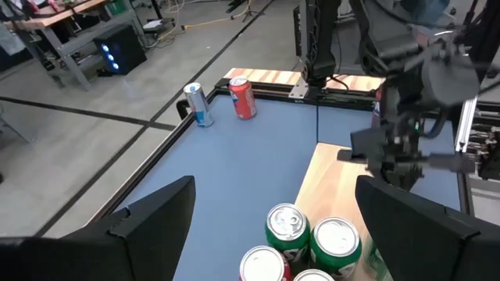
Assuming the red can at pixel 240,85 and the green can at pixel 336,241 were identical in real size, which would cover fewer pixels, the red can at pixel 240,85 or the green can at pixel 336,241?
the red can
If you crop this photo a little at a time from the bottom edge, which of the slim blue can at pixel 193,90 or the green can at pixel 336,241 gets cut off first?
the green can
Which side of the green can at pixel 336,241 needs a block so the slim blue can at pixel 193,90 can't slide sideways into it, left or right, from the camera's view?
left
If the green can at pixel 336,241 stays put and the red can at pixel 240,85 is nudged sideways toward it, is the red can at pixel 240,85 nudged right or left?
right
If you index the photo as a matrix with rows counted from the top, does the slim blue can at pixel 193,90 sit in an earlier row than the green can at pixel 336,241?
yes
